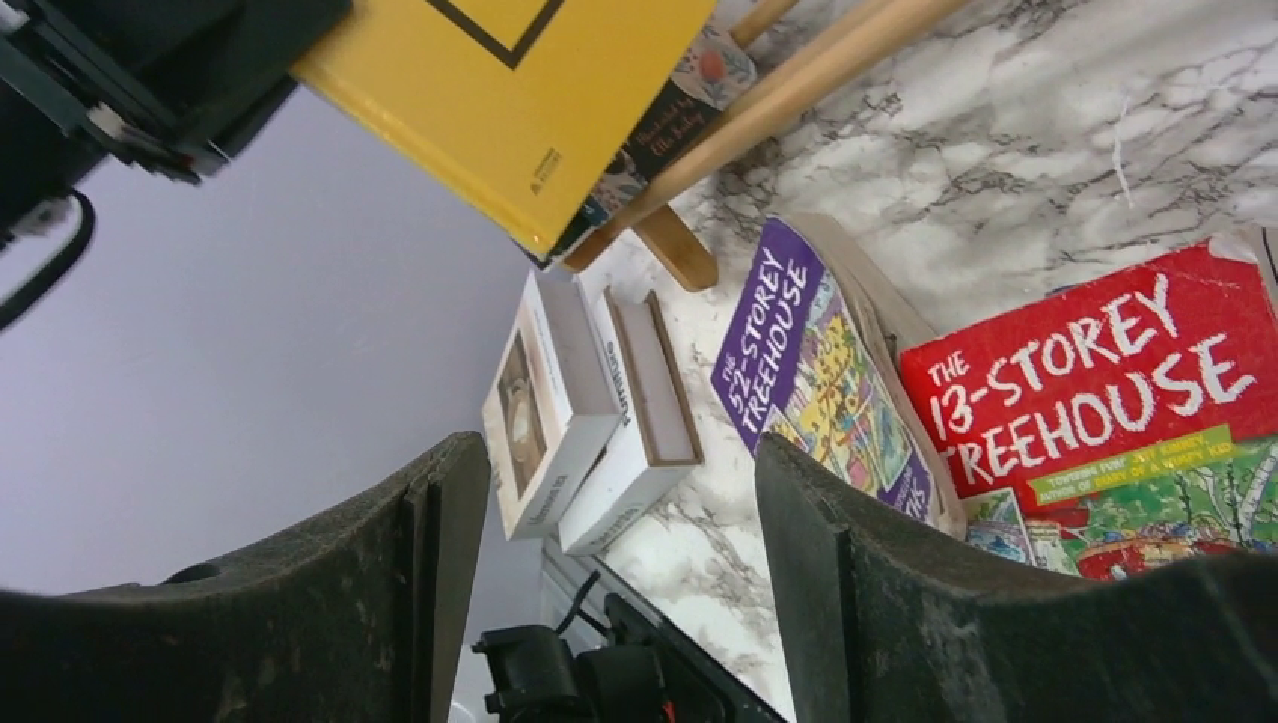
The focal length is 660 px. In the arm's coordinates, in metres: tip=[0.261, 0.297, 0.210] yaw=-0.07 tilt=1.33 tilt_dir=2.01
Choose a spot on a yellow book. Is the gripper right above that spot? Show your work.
Yellow book: pixel (504, 86)
Spot straight below the gripper: (1036, 445)
Offset right in the picture ≈ -0.119 m
Offset up in the picture ≈ 0.154 m
Picture right, in the arm's axes = (cos(yaw), sin(yaw)) = (cos(-0.07), sin(-0.07)) = (0.998, -0.070)
Picture up, in the arm's axes = (-sin(yaw), cos(yaw)) = (0.070, 0.998)
Move = offset right × picture right + offset up × picture up = -0.119 × (0.998, -0.070) + 0.154 × (0.070, 0.998) = (-0.108, 0.162) m
Goal = tip + move = (0.261, 0.297) + (-0.108, 0.162) = (0.153, 0.459) m
Distance to move = √((-0.108)² + 0.162²) = 0.195 m
Lined up (within 0.02 m)? 0.195 ≥ 0.02, so no
